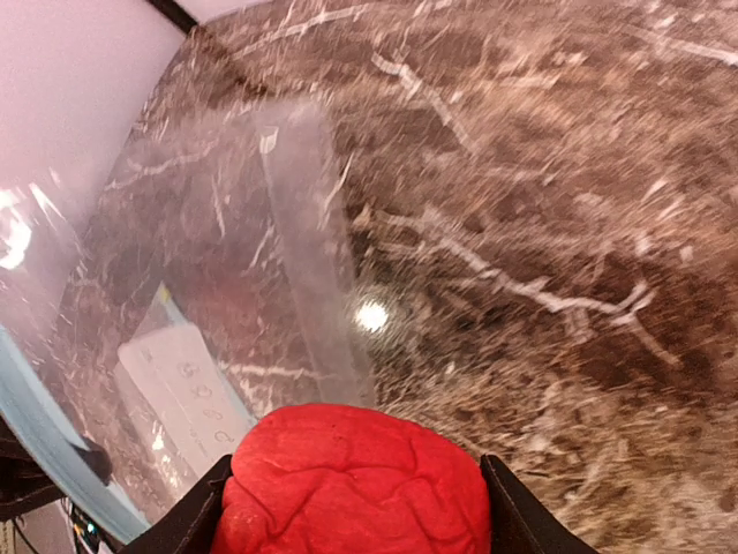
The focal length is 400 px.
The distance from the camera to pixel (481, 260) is 24.7 centimetres.
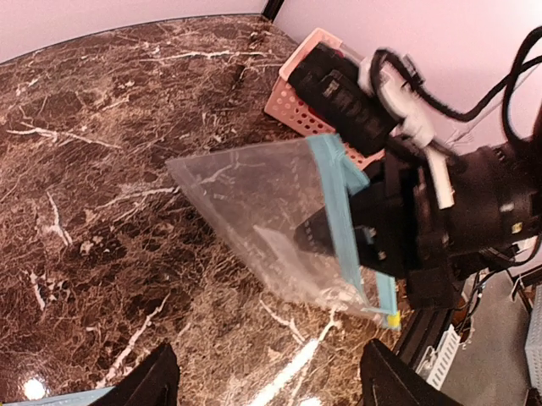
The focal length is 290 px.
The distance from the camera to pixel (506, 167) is 11.1 centimetres.
